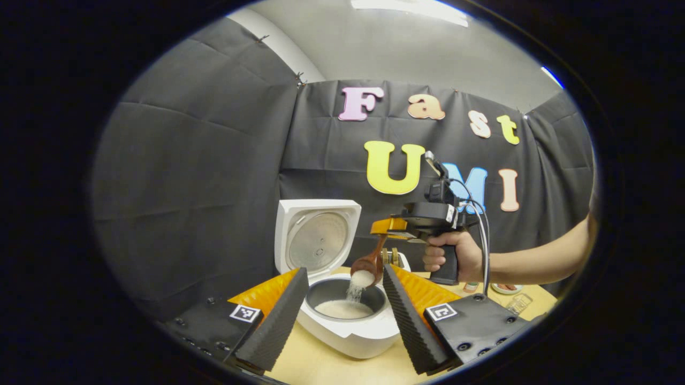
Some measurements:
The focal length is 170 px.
Query: The open rice cooker at 342,305 is how far from point 318,263? Use a full sentence.
Result: The real-world distance between point 318,263 and the open rice cooker at 342,305 is approximately 20.4 centimeters.
Query: So how far away from us is the open rice cooker at 342,305 in this picture? Use a full sentence.
Result: The depth of the open rice cooker at 342,305 is 46.7 centimeters.
Query: Which is farther away in this picture, point 318,263 or point 296,146? Use a full sentence.
Result: As for point 318,263 and point 296,146, the farther away is point 296,146.
Query: how much farther is point 430,79 compared to point 215,252
Use a full sentence.
Result: The depth offset of point 430,79 relative to point 215,252 is 116.1 centimeters.
